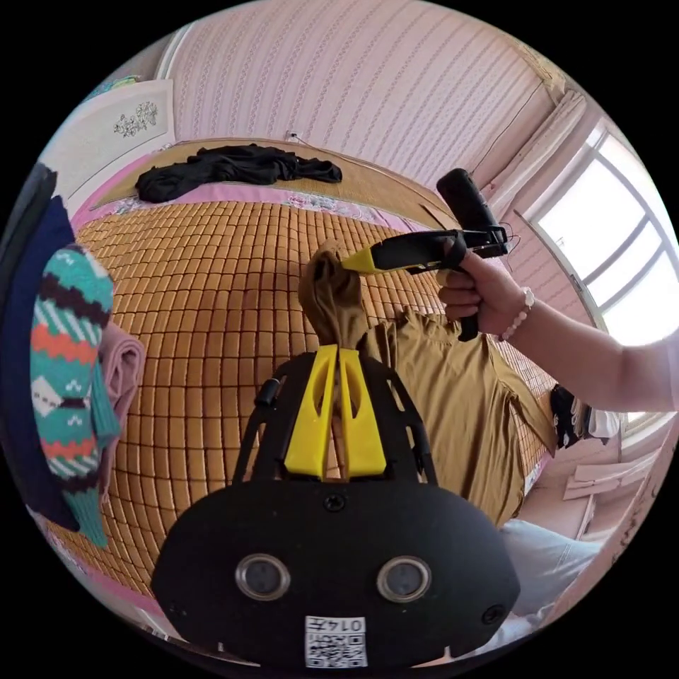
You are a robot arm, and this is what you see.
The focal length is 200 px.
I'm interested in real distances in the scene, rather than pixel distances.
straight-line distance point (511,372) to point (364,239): 24.0 in
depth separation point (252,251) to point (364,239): 6.3 in
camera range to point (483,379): 16.6 in
